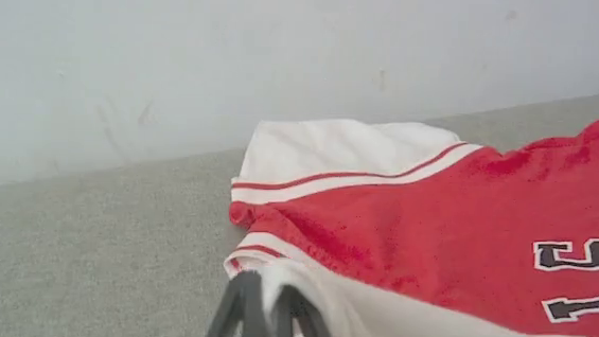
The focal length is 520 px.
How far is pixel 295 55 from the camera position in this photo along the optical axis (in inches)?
18.42

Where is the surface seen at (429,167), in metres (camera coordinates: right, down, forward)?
(0.083, 0.000, 0.338)

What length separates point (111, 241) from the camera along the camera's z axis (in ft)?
0.976

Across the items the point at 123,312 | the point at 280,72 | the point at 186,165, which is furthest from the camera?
the point at 280,72

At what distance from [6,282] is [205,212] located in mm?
115

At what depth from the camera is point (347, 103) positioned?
0.506m

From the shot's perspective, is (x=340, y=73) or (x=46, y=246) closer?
(x=46, y=246)

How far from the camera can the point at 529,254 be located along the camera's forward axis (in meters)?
0.265

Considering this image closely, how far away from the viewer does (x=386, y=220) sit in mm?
288

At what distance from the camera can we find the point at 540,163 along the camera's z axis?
0.334 m

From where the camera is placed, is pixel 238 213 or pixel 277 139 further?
pixel 277 139

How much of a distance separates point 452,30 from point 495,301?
318 millimetres

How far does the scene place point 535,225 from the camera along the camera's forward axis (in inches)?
11.19

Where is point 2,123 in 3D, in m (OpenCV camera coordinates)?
(-0.250, -0.038, 0.433)

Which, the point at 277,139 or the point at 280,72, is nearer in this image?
the point at 277,139

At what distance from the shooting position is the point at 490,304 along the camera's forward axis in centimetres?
23.5

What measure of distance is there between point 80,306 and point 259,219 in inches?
4.09

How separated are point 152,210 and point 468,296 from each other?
193mm

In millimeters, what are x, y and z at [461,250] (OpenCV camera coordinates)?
(84, 43, 269)

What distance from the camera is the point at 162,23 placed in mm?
426

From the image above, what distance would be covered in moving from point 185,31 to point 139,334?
0.276 meters

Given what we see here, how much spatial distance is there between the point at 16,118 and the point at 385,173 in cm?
31.2

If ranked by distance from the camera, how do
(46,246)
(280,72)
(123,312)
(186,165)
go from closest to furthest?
(123,312), (46,246), (186,165), (280,72)
